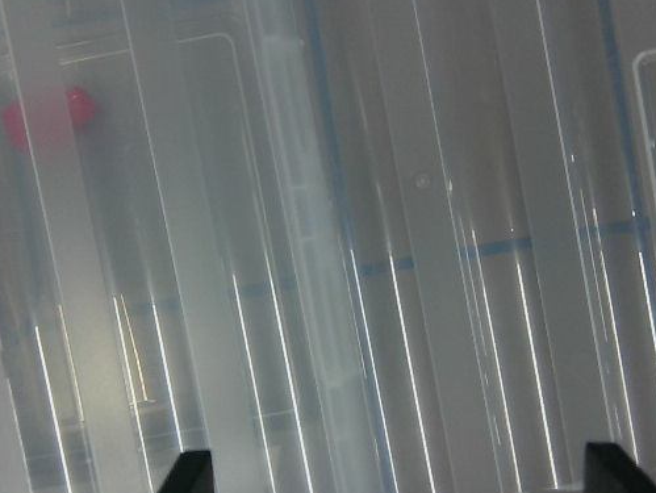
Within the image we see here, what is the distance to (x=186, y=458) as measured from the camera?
14.4 centimetres

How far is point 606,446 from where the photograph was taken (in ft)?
0.46

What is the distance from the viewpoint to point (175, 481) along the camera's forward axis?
129 mm

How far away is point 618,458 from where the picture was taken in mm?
130
